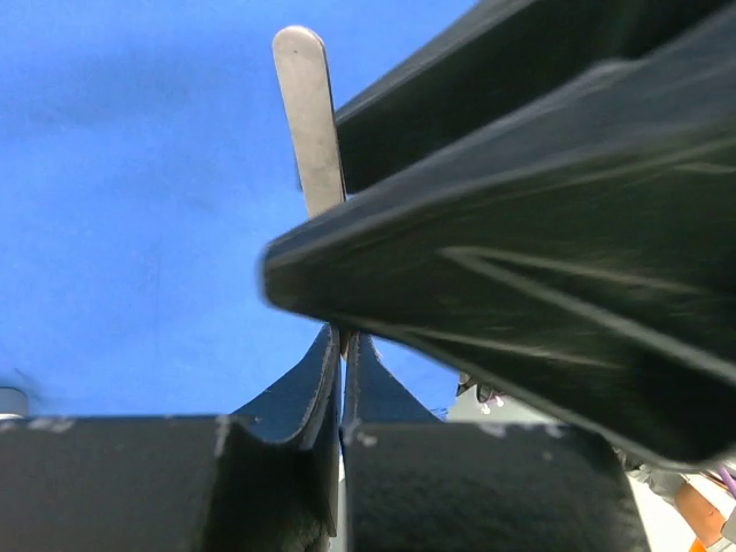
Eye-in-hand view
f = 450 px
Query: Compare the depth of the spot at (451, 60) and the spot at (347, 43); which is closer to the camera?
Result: The spot at (451, 60)
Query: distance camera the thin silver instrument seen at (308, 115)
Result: 0.089 metres
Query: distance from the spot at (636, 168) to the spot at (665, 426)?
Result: 0.048 metres
